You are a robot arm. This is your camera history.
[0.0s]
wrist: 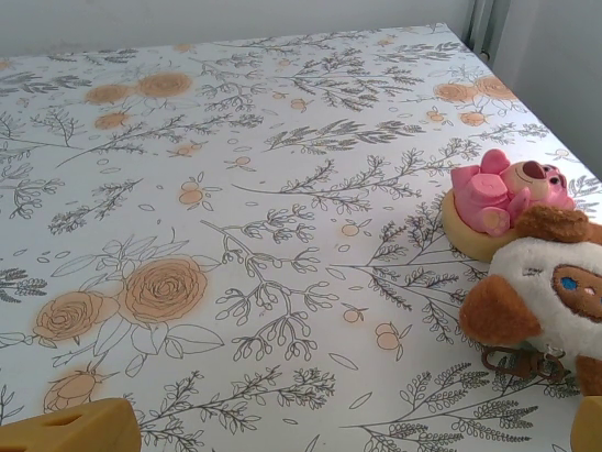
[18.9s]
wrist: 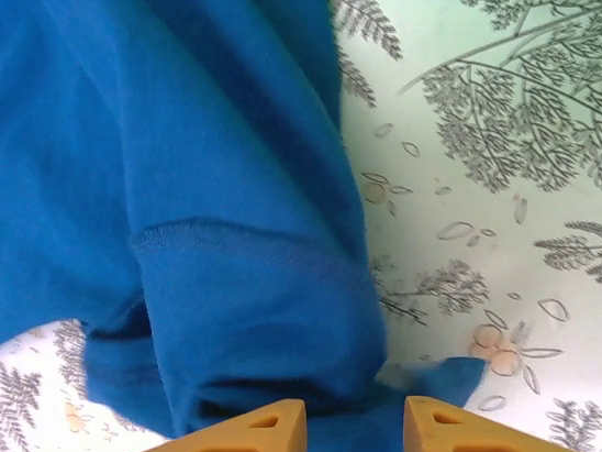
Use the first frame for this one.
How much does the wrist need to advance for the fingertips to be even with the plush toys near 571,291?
Close to 77 millimetres.
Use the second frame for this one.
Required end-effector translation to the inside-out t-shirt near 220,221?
Roughly 36 millimetres left, 31 millimetres up and 41 millimetres forward.
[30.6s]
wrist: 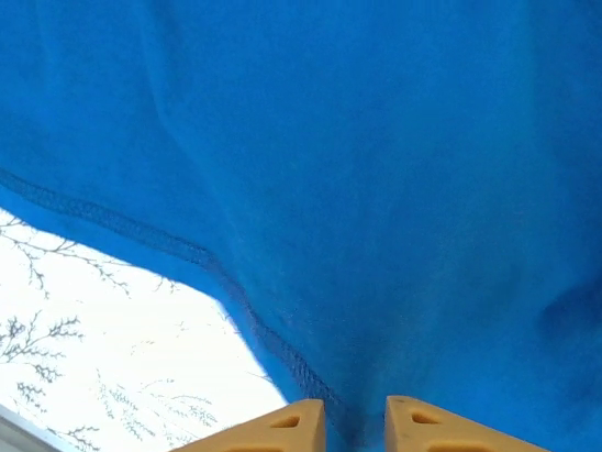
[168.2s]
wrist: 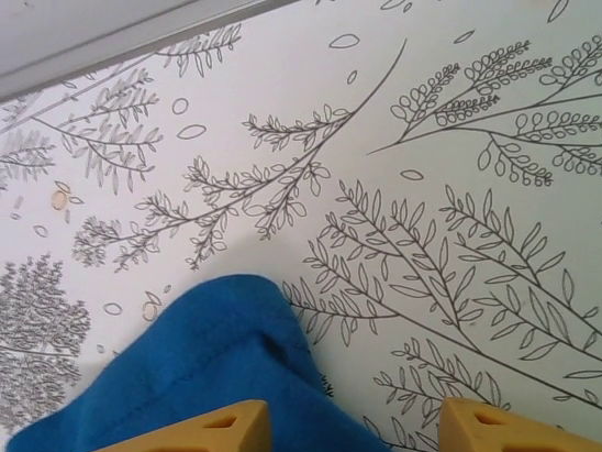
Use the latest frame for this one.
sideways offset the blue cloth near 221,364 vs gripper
Something like 34 millimetres left.
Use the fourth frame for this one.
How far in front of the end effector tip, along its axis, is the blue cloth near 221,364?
Close to 18 millimetres.
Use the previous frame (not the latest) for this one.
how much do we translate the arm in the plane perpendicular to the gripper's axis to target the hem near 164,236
Roughly 75 millimetres left and 6 millimetres up.
